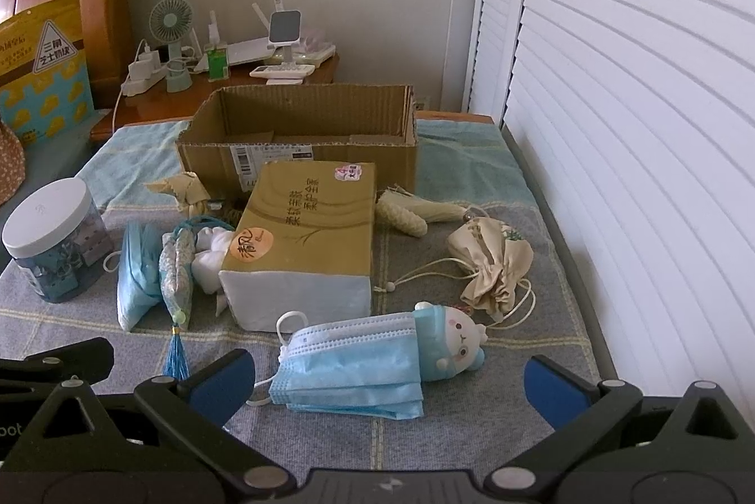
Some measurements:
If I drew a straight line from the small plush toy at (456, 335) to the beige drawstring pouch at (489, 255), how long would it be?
~0.078 m
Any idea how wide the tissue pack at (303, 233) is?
~0.094 m
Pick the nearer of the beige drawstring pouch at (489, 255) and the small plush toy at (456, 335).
the small plush toy
